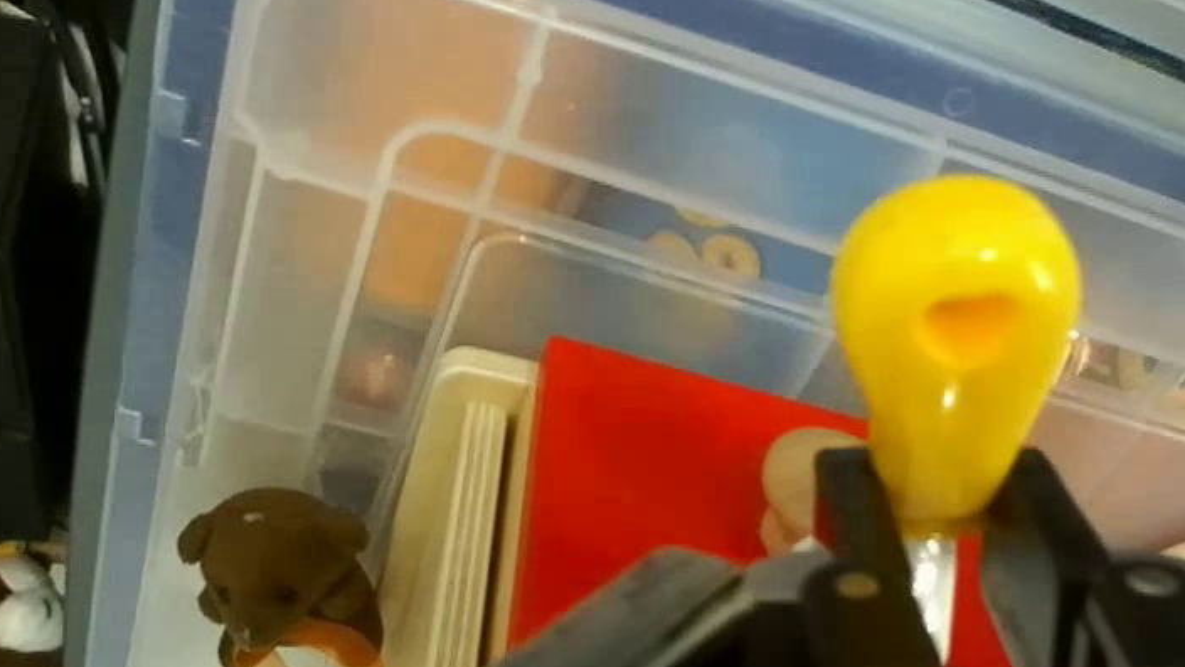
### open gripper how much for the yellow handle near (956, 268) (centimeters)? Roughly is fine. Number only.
3

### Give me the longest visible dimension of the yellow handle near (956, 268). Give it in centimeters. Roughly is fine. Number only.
4

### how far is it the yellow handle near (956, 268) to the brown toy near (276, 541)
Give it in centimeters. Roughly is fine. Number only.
20

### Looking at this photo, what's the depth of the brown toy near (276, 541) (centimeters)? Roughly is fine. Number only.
29

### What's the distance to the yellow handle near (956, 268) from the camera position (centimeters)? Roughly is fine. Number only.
14

